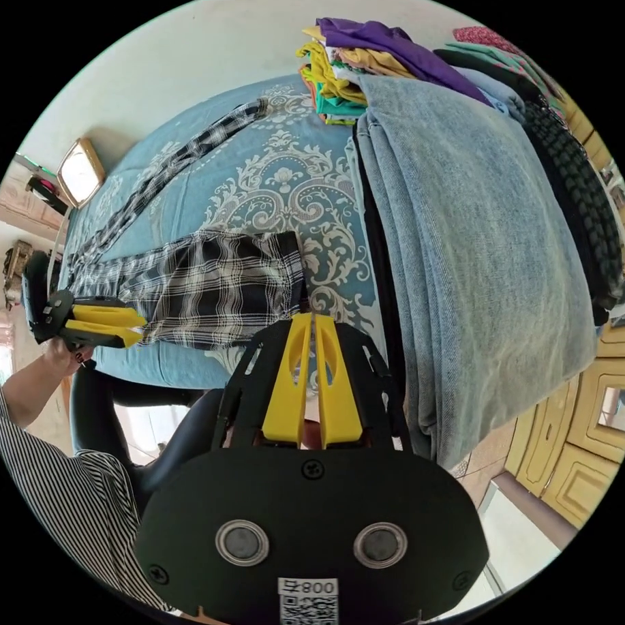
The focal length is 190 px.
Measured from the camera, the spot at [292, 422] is 0.061 m away.
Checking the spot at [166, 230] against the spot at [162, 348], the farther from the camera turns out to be the spot at [166, 230].
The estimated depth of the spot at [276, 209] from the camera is 0.278 m.
